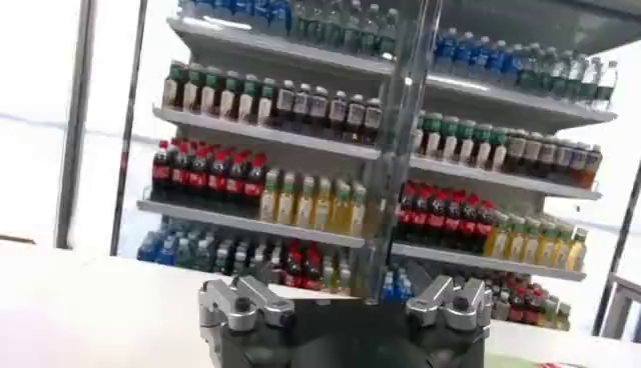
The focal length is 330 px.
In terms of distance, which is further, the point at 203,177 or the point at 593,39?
the point at 593,39

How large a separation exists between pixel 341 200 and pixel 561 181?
98.5 centimetres

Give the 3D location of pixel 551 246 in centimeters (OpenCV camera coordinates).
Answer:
(98.4, 24.9, 140.3)

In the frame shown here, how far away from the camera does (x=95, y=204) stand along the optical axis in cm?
184.6

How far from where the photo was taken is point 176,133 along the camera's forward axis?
158.2 cm

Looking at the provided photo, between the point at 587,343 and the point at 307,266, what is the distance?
2.993 feet

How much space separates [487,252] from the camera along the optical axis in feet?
4.615

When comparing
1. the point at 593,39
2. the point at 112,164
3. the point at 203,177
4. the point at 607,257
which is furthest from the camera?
the point at 607,257

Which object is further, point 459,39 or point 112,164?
point 112,164

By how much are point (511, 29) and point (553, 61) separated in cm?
23.9

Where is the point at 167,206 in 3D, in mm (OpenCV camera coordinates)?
(-577, 68, 1238)

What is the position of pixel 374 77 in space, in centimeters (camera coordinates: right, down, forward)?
(22.7, -47.8, 142.0)

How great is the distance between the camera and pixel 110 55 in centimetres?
178.9

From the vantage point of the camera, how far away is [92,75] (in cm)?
180.1

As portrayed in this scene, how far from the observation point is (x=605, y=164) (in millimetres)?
2017

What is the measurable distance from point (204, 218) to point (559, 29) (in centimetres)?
172.5

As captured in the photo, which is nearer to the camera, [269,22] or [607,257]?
[269,22]

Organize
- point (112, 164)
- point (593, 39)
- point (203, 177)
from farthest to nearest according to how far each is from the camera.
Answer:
point (112, 164) > point (593, 39) > point (203, 177)

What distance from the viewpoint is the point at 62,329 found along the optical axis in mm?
377

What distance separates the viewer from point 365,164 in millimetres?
1602

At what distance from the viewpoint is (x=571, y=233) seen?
1.418 meters

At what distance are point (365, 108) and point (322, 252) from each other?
2.161 ft

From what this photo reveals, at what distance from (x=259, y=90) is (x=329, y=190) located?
48.3cm
